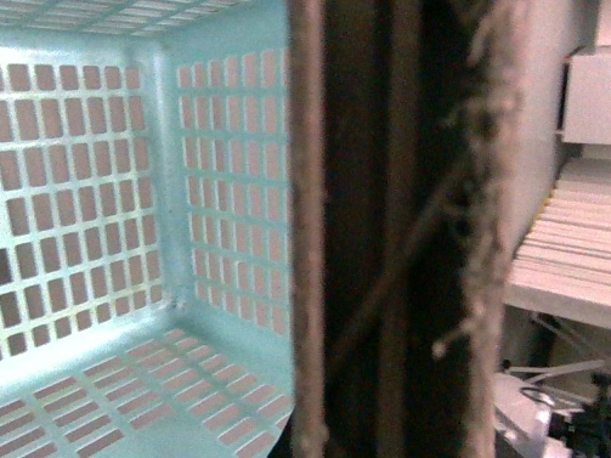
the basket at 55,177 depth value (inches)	11.6
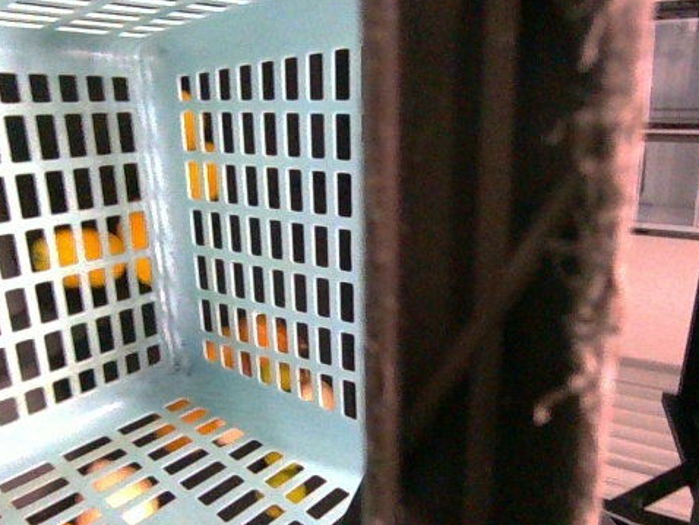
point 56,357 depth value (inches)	12.6
